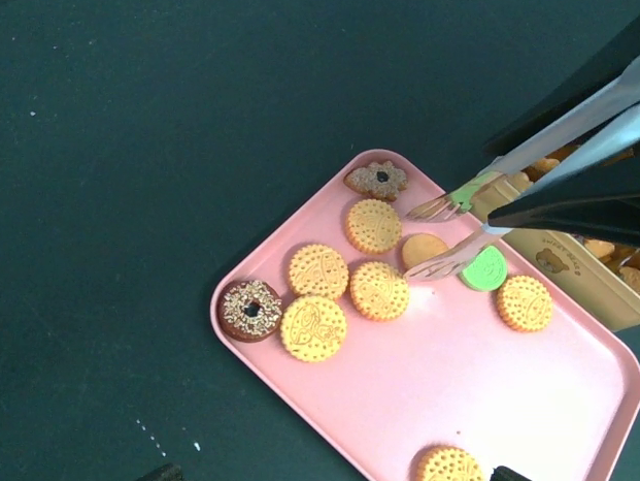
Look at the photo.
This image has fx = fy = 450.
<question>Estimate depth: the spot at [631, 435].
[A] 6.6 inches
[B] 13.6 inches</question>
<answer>B</answer>
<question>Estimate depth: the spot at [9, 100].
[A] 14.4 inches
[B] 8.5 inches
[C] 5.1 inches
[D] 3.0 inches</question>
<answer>A</answer>
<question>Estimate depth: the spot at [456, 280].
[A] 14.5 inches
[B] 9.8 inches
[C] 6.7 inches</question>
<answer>A</answer>
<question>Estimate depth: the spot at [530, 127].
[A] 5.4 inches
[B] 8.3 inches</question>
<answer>B</answer>
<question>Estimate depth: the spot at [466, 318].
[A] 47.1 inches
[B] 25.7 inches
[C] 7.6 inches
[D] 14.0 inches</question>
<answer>D</answer>
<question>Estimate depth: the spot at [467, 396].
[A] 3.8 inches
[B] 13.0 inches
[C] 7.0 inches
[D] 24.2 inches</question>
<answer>B</answer>
